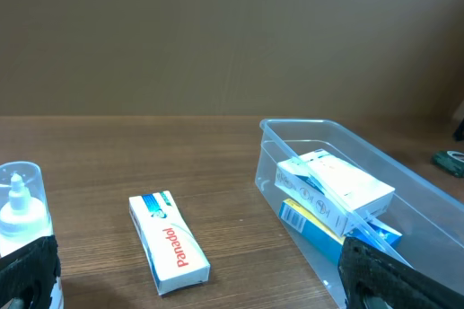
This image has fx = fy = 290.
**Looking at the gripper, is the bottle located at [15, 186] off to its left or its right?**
Left.

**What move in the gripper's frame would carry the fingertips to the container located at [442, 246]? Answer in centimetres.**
24.9 cm right, 14.9 cm down and 15.1 cm forward.

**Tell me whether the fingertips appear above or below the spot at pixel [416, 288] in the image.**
Above.

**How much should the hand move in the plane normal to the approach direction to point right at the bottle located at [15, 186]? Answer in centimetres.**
11.6 cm left and 3.0 cm down.

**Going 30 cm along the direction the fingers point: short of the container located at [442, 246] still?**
No.

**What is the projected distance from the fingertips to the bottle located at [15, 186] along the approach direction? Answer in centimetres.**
8.2 cm.

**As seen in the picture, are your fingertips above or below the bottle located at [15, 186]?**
Below.

